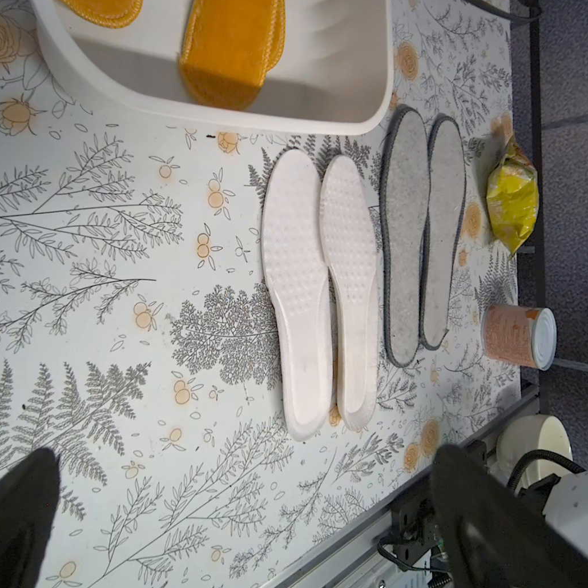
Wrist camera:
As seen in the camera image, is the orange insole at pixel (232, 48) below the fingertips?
no

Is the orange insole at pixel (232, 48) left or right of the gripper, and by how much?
left 0.5 cm

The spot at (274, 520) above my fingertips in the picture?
no

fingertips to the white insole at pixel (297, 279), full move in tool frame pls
right 4.8 cm, down 8.0 cm and forward 21.1 cm

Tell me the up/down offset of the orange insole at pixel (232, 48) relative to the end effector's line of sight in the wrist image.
up 8.1 cm

